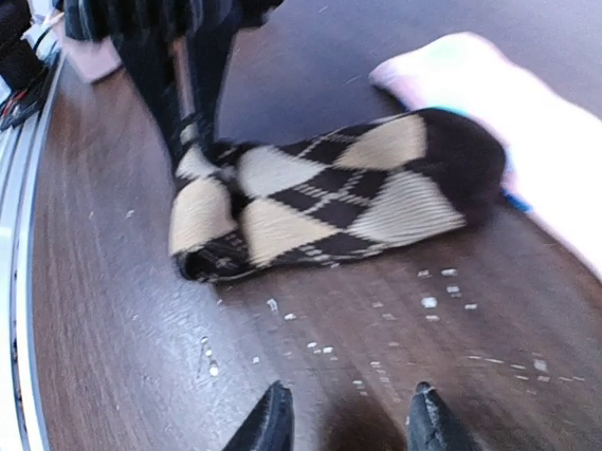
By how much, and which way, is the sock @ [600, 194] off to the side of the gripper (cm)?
11.5 right
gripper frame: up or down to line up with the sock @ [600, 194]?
up
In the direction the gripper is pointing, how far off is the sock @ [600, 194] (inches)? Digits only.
2.5
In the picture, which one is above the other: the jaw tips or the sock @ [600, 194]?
the sock @ [600, 194]
